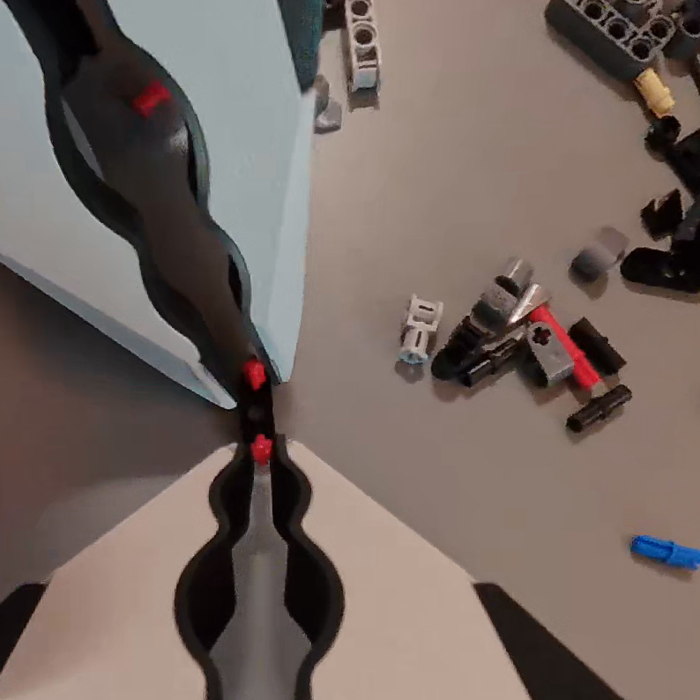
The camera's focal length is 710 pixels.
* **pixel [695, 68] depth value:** 0.229 m
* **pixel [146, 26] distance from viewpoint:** 0.121 m
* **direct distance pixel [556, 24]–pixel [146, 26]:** 0.138 m
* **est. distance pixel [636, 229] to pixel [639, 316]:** 0.024 m
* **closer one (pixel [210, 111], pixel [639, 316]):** Pixel [210, 111]
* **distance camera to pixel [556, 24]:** 0.225 m
